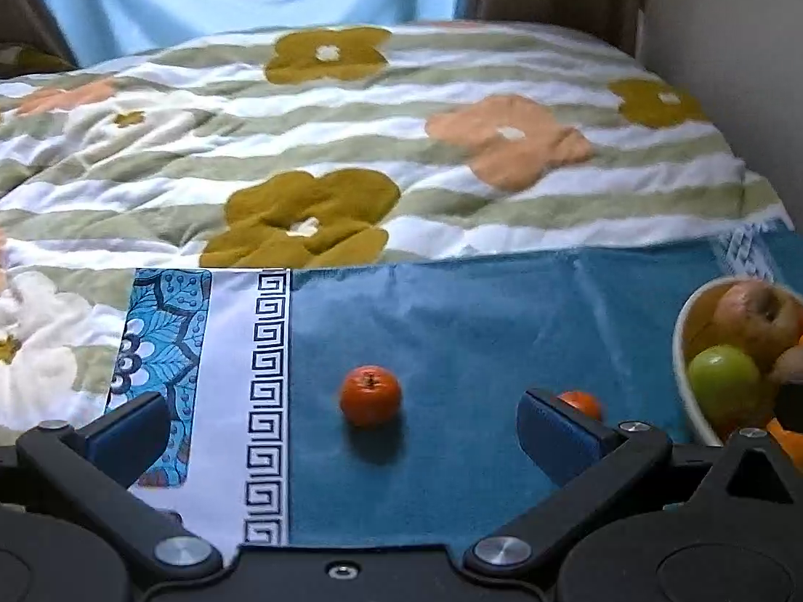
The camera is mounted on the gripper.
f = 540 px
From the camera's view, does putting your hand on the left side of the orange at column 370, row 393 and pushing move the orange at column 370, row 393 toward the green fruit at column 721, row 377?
yes
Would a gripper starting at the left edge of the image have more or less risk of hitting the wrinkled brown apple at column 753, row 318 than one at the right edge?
less
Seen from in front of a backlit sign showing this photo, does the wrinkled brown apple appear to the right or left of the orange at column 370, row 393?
right
